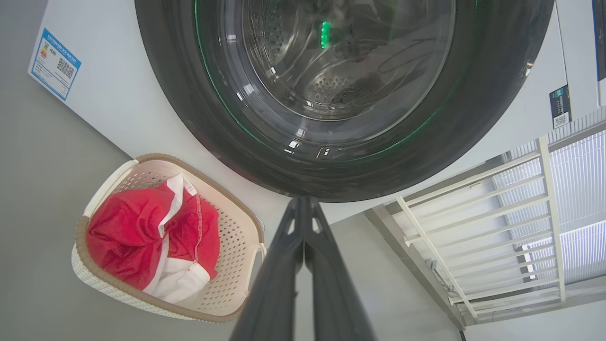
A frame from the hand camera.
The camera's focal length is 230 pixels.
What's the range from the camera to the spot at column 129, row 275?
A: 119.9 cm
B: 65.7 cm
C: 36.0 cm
C
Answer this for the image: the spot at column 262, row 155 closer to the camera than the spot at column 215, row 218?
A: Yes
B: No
A
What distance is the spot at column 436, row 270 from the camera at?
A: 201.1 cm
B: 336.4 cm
A
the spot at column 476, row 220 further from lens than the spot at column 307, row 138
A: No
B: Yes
B
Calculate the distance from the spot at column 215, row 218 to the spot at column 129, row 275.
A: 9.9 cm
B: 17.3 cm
B
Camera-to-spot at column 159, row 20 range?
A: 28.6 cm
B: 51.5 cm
A
